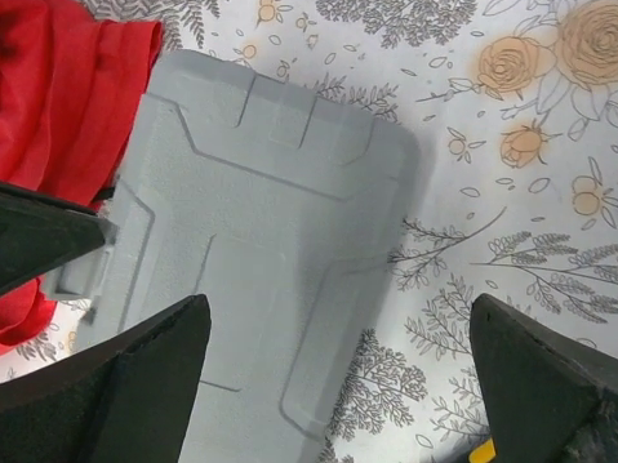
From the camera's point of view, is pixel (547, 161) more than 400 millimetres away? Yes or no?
no
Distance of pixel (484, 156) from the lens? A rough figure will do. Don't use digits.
two hundred thirty-five millimetres
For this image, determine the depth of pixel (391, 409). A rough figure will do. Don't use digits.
two hundred forty-nine millimetres
